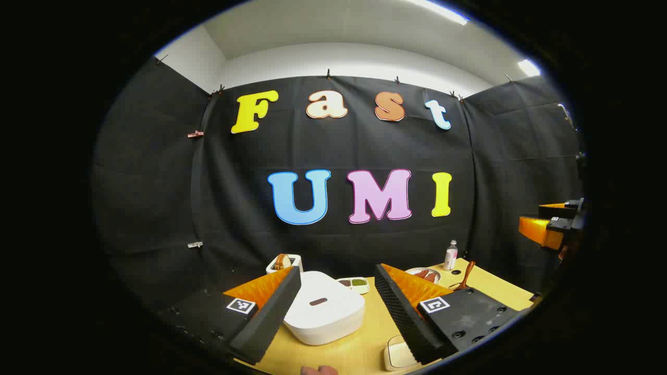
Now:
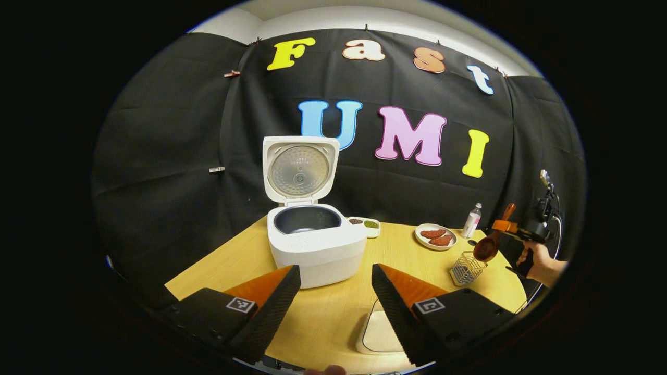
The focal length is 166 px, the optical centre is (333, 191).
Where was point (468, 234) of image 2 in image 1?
[450, 266]
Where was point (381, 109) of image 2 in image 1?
[349, 175]
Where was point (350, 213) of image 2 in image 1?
[338, 275]
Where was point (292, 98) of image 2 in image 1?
[260, 168]
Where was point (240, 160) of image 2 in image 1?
[216, 234]
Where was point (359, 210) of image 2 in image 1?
[345, 271]
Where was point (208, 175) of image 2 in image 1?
[187, 250]
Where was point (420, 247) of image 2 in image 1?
hidden
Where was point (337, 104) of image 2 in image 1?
[306, 174]
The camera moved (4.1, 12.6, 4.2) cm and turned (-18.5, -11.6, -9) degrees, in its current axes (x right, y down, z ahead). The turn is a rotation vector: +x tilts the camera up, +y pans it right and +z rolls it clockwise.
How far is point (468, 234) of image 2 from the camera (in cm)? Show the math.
In image 1: (450, 266)
Lens distortion: too large to triangulate
Depth by eye ≈ 58.0 cm
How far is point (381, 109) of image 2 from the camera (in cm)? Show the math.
In image 1: (349, 175)
Lens distortion: too large to triangulate
Depth by eye ≈ 70.6 cm
